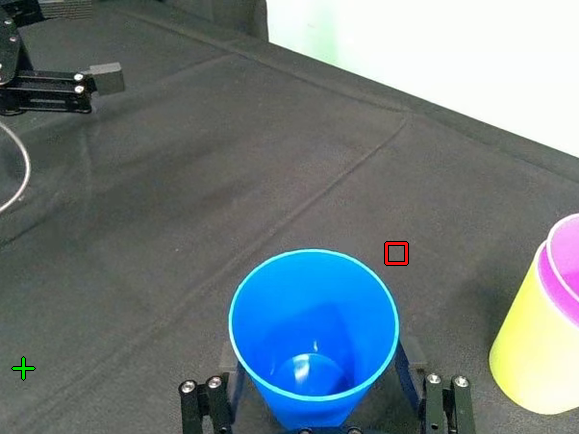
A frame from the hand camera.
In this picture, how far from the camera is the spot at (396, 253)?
Approx. 26.6 cm.

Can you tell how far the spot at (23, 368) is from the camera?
Approx. 21.5 cm.

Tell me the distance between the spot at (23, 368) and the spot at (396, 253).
Approx. 24.2 cm.

